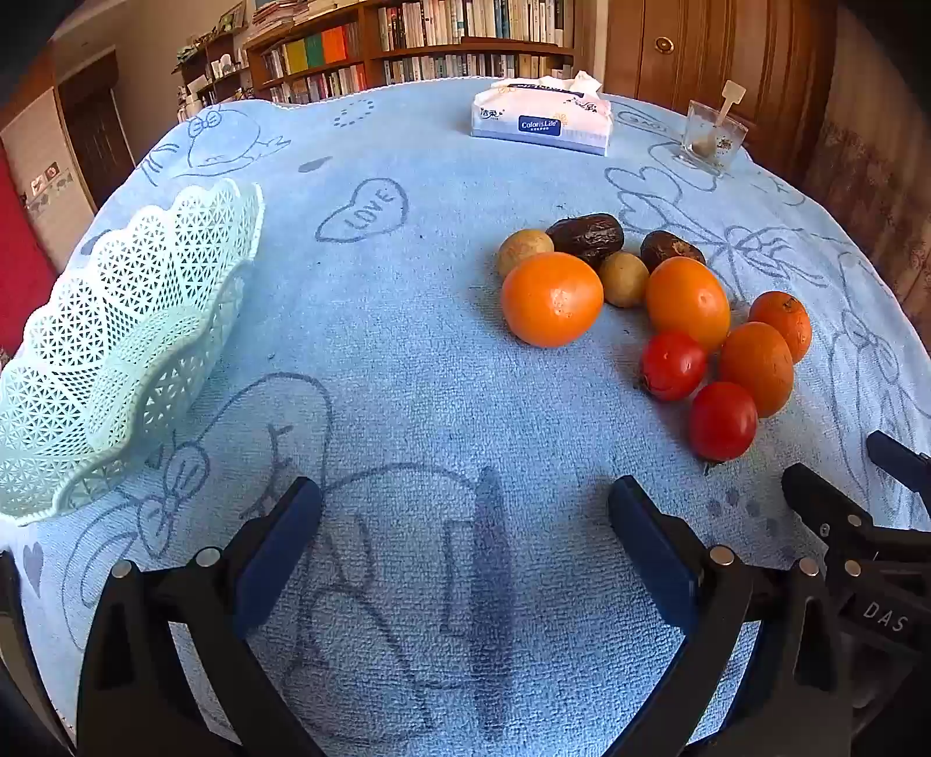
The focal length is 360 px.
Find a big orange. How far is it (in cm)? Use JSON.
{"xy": [551, 299], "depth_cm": 12.1}
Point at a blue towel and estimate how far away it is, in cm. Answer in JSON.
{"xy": [407, 361], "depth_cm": 13.9}
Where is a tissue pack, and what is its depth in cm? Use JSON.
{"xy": [540, 119], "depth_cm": 24.5}
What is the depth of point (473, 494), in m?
0.109
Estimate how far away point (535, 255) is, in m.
0.129
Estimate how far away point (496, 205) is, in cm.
20.4
